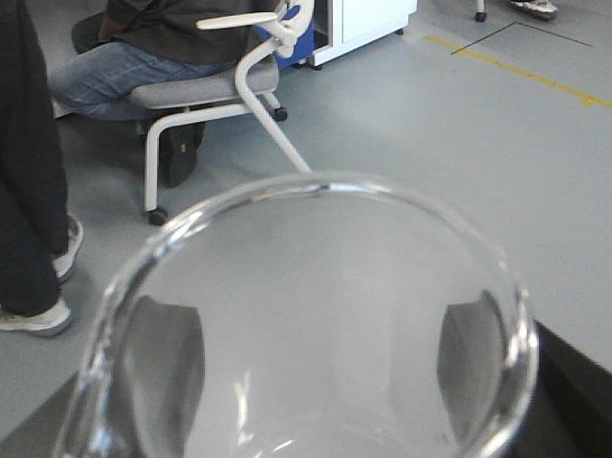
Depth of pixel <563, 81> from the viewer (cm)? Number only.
229.9
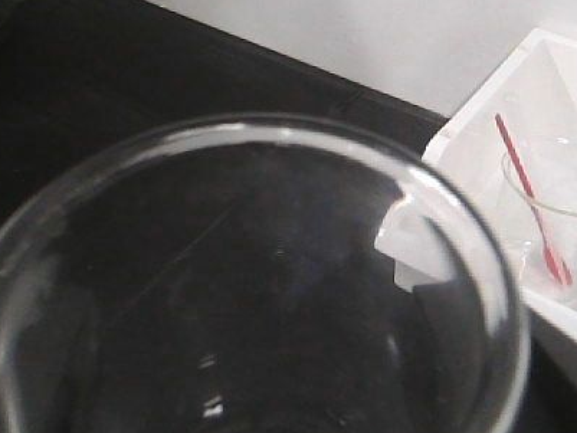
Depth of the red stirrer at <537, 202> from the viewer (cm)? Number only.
48.3
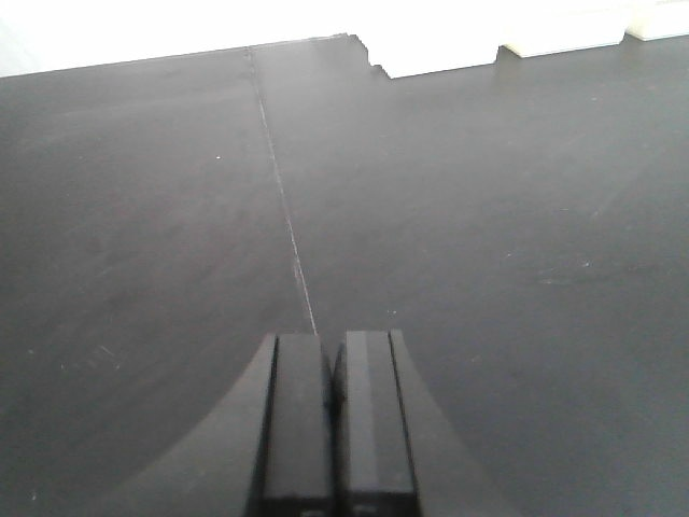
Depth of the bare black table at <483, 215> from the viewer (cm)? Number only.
38.6
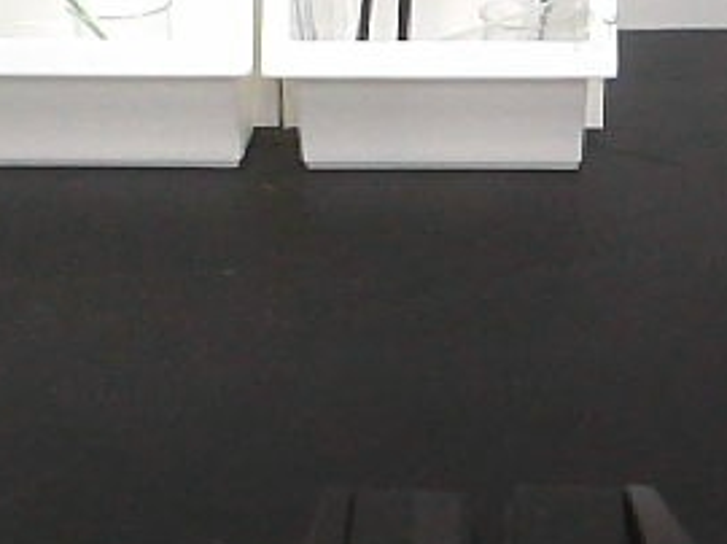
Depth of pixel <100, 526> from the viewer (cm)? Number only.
38.9
